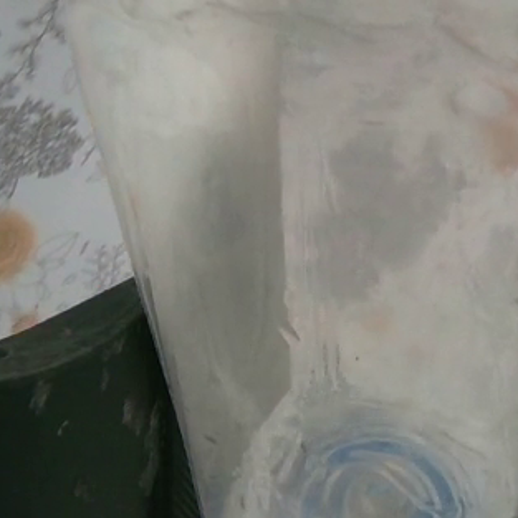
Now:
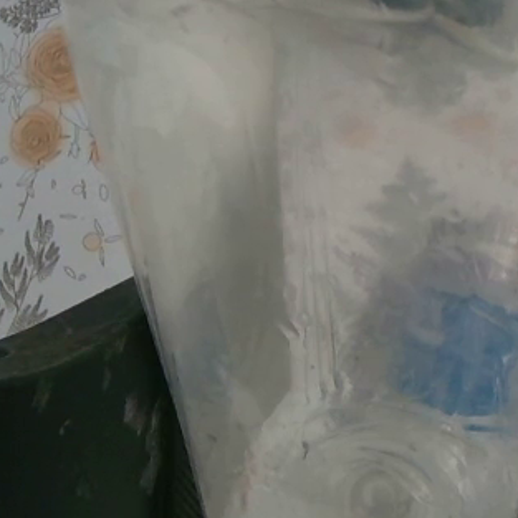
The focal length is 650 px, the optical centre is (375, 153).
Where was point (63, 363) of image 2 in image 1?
on the gripper
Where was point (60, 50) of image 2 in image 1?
out of view
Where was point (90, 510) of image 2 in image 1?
on the gripper
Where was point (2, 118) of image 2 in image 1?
out of view
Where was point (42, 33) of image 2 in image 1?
out of view
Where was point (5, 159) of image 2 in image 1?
out of view
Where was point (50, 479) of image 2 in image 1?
on the gripper
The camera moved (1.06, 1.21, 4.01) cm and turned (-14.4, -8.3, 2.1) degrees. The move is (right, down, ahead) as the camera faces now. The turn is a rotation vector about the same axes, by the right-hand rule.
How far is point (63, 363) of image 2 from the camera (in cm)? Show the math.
Same point in image 1: it moves with the camera, so can't triangulate
Depth by eye ≈ 7.0 cm
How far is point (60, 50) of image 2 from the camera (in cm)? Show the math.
Same point in image 1: out of view, so can't triangulate
Depth by eye ≈ 35.0 cm
